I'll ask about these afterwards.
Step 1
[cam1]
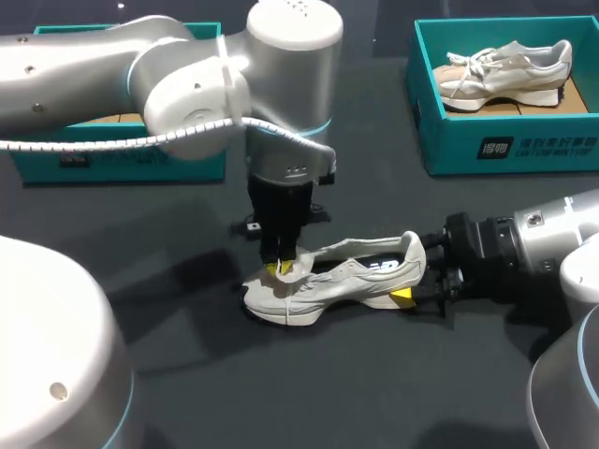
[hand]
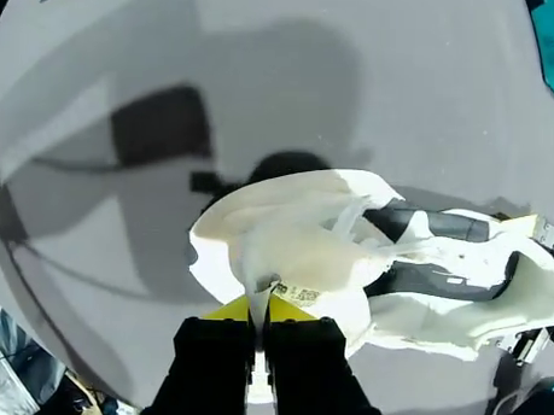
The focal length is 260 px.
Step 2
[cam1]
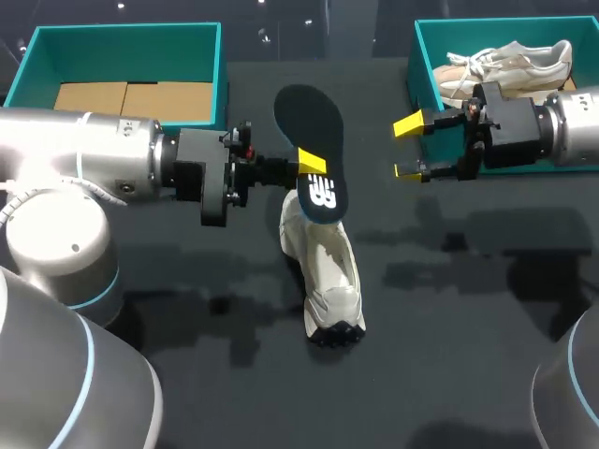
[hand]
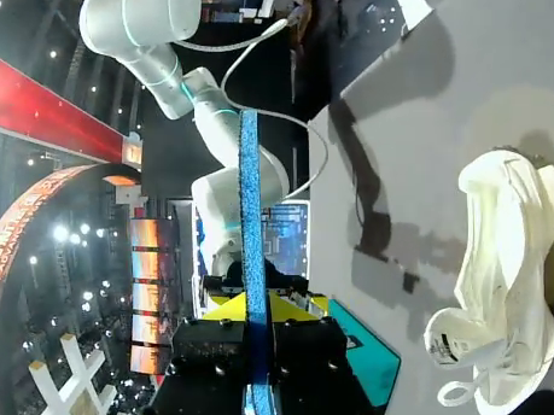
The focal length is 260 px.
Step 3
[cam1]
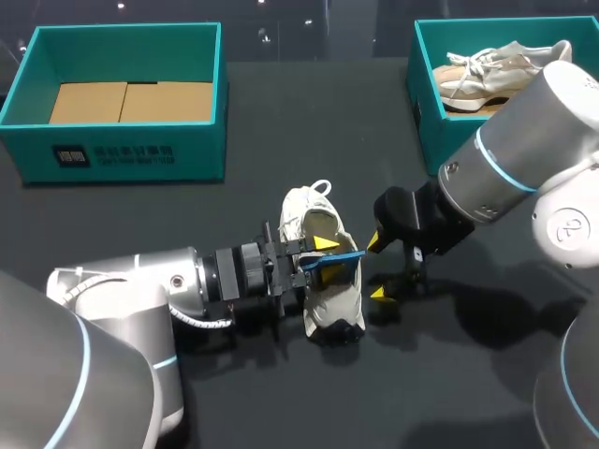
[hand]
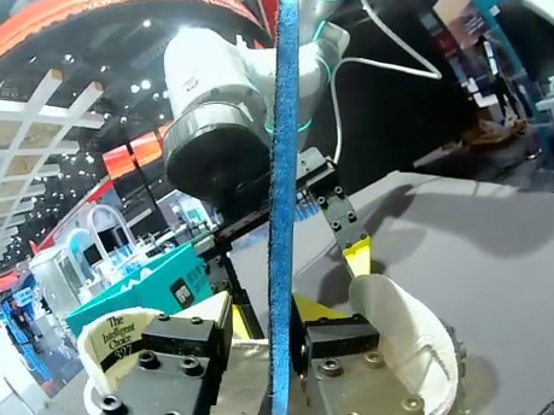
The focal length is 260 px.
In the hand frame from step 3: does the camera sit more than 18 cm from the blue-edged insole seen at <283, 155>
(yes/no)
No.
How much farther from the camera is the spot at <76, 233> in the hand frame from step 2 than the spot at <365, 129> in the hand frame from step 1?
413.3 cm.
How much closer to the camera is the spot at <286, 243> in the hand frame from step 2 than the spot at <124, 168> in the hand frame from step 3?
131.5 cm.
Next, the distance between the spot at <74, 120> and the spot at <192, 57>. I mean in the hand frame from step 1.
15.2 cm.
